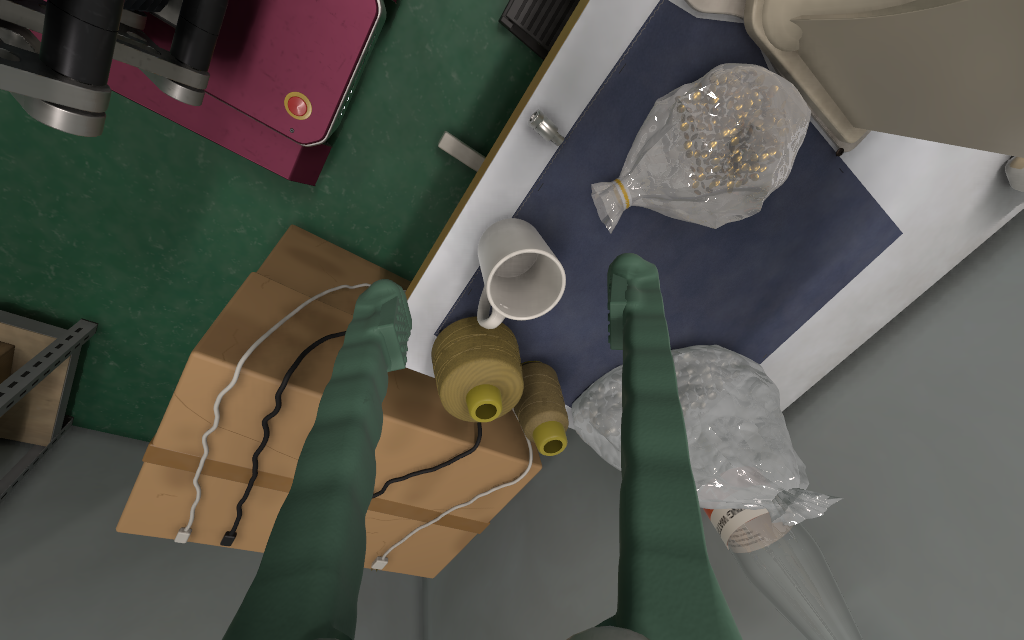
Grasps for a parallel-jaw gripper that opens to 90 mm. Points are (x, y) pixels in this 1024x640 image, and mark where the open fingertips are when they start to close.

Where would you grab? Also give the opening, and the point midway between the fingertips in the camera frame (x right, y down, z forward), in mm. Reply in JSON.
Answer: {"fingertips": [[533, 144], [557, 111]], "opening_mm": 38, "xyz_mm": [34, -194, 418]}

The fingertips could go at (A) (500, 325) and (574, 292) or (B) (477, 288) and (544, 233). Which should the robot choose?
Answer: B

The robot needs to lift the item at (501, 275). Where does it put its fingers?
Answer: [[481, 290], [560, 253]]

